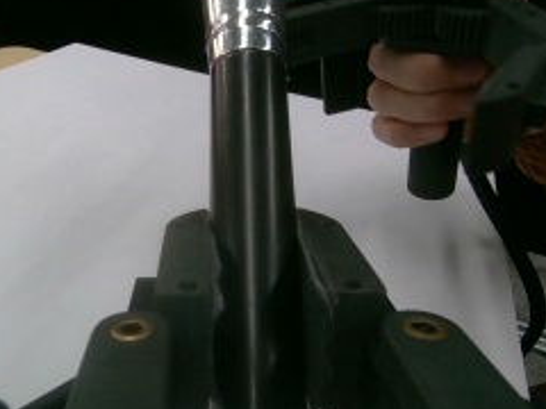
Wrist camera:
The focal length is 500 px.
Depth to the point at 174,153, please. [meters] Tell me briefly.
The camera is separated from the point at 174,153 by 0.405 meters.

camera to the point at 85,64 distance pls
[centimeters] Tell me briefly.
In camera coordinates, the point at 85,64 has a depth of 55.4 centimeters.

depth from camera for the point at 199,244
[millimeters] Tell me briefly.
From where the picture was taken, the point at 199,244 is about 91 millimeters away.

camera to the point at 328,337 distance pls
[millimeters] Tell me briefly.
The point at 328,337 is at a depth of 75 millimeters.

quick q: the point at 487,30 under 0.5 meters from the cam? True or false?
true

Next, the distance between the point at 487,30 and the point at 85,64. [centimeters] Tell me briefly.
A string stretched from the point at 487,30 to the point at 85,64 would measure 47.4 centimeters.

